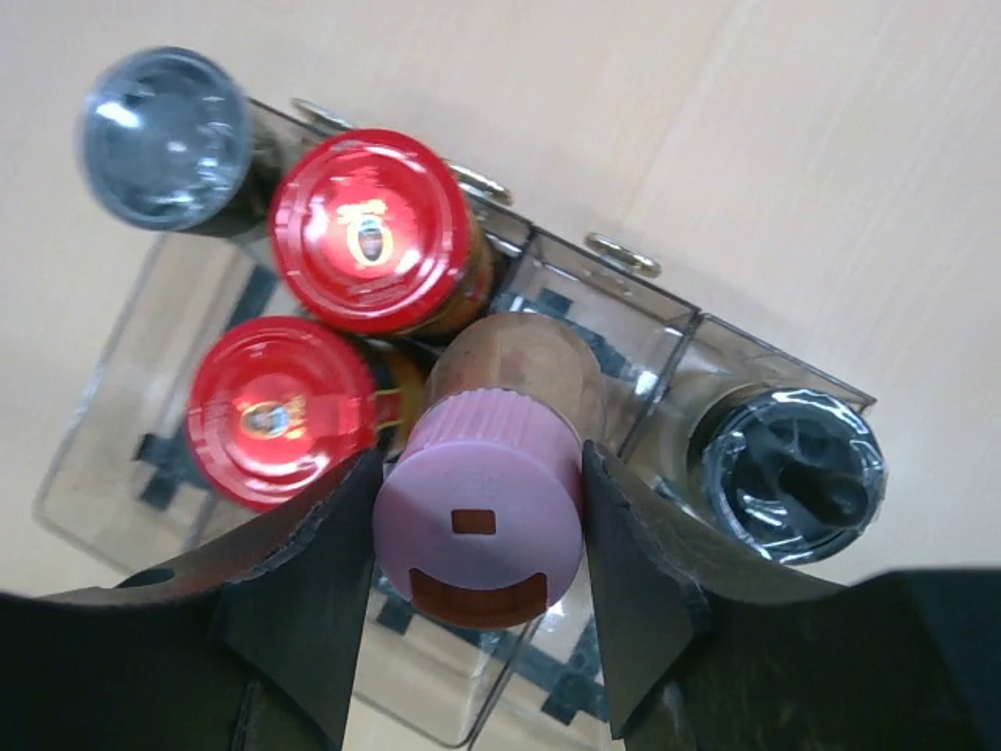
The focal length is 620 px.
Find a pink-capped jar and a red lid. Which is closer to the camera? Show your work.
Pink-capped jar: at (477, 531), depth ≈ 13.0 cm
Red lid: at (369, 219), depth ≈ 19.5 cm
Comparison: 13.0 < 19.5
Answer: pink-capped jar
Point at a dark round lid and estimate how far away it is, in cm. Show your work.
Position in the image: (168, 121)
Opposite edges: (167, 47), (167, 230)
Size in the image = 230 - 47 = 183 px
True size ≈ 6.1 cm
Depth = focal length × true size / size in the image = 620 × 6.1 / 183 = 20.7 cm
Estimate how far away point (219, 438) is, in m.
0.20
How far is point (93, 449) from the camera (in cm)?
35.5
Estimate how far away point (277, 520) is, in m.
0.10
